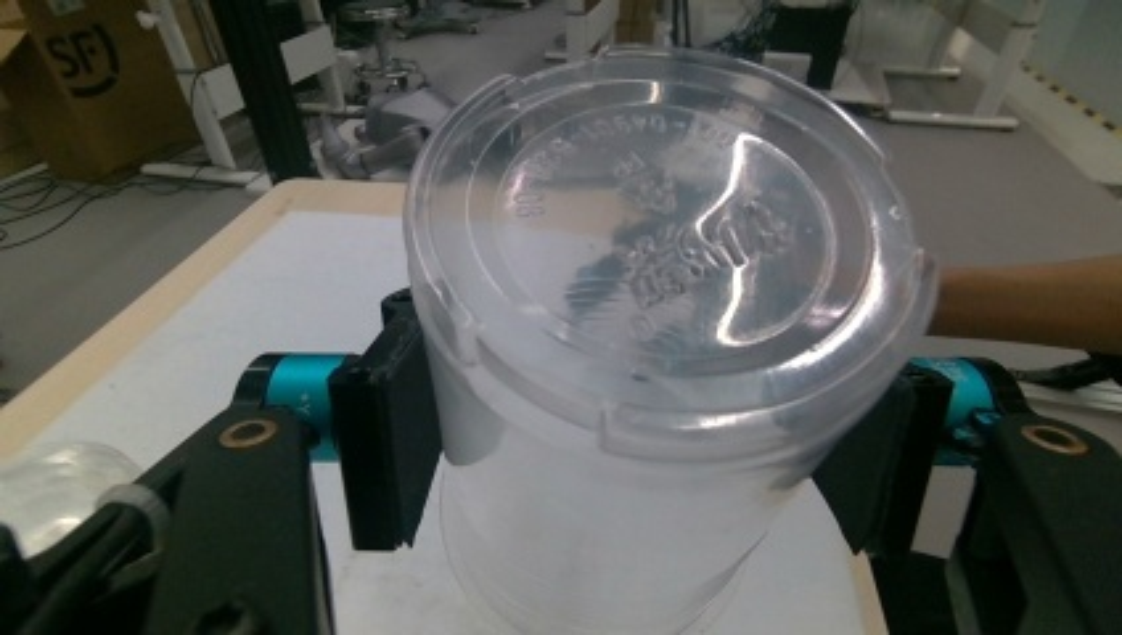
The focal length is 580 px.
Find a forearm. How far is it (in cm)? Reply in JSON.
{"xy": [1049, 305], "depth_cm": 37.1}
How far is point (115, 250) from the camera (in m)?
1.748
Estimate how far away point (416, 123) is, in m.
1.902
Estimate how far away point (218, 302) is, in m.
0.489
